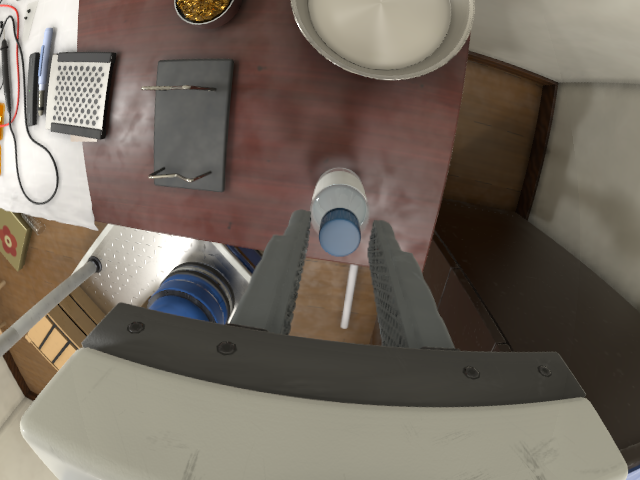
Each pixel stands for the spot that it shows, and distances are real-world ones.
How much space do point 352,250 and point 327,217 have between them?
0.084ft

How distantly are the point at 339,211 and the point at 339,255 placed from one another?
28 mm

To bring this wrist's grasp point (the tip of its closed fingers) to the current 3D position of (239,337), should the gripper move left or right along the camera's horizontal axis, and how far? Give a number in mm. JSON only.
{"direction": "left", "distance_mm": 32}

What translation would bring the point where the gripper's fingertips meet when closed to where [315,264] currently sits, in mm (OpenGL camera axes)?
(-28, -90, -946)

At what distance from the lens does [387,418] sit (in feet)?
0.18

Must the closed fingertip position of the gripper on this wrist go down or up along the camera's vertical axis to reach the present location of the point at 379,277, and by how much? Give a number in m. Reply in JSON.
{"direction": "down", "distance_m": 0.022}

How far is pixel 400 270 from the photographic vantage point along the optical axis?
140 millimetres

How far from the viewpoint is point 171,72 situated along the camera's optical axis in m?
0.27

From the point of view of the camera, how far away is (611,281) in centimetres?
55.6

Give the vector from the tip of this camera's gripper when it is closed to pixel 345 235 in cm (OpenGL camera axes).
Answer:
(0.3, -0.2, 0.8)

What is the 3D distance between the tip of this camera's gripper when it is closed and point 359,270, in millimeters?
961

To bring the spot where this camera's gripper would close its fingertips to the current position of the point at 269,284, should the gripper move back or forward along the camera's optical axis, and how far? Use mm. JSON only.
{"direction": "back", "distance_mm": 90}

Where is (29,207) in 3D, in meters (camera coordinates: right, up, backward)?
(-0.408, 0.046, -0.338)

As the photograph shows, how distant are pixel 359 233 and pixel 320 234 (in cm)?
2.4

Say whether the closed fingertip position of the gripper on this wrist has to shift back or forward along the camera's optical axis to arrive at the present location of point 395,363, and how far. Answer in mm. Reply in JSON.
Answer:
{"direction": "back", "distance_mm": 135}

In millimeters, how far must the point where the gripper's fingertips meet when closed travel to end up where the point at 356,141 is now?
124

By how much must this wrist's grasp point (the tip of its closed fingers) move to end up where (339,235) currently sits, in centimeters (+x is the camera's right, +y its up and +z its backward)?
(-0.1, -0.2, 0.8)

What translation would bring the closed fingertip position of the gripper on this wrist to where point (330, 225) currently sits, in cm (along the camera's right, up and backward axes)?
(-0.6, 0.4, 1.0)

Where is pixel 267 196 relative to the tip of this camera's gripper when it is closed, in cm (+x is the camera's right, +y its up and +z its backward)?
(-6.4, 3.8, -11.2)

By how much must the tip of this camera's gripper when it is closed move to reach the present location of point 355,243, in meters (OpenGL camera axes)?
(0.009, -0.007, 0.006)
